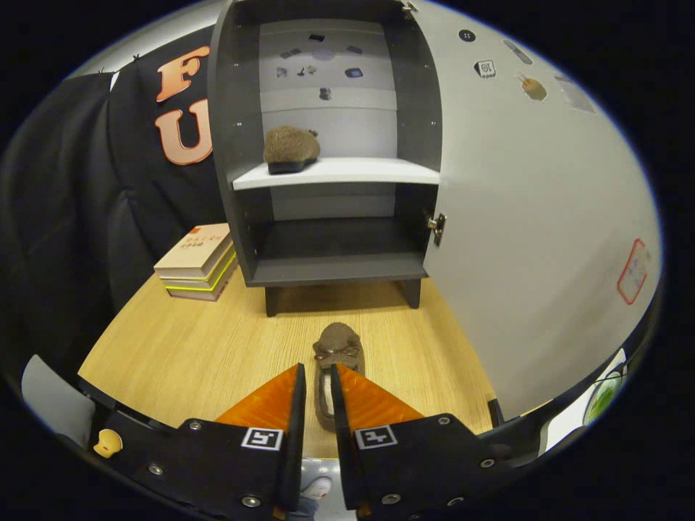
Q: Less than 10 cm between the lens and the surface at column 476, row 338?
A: nope
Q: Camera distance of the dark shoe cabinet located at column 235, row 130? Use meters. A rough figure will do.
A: 0.29 m
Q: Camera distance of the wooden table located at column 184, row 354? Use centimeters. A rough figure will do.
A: 36 cm
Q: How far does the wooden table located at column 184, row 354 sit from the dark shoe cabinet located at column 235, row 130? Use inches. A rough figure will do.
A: 19 in
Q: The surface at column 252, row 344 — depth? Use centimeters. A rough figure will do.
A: 40 cm
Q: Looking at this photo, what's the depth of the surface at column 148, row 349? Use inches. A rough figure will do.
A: 14 in
